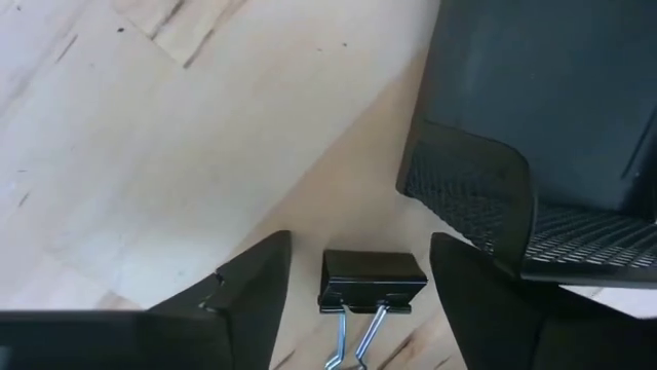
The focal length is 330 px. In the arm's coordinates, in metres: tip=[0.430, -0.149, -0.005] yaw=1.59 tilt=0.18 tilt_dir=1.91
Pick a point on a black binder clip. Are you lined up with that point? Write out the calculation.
Black binder clip: at (373, 281)
Spot straight below the gripper: (357, 237)
Offset right in the image: about 0.001 m
Offset up in the image: about -0.008 m
Image right, in the arm's axes = (cos(yaw), sin(yaw)) = (cos(1.59), sin(1.59)) = (-0.019, 1.000)
Image up, in the arm's axes = (-sin(yaw), cos(yaw)) = (-1.000, -0.019)
Move = offset right * image right + offset up * image up = 0.001 * (-0.019, 1.000) + (-0.008) * (-1.000, -0.019) = (0.008, 0.001) m
New position = tip + move = (0.430, -0.149) + (0.008, 0.001) = (0.438, -0.148) m
Length of the move = sqrt(0.008^2 + 0.001^2) = 0.008 m
Lined up (within 0.02 m)? 0.008 < 0.02, so yes
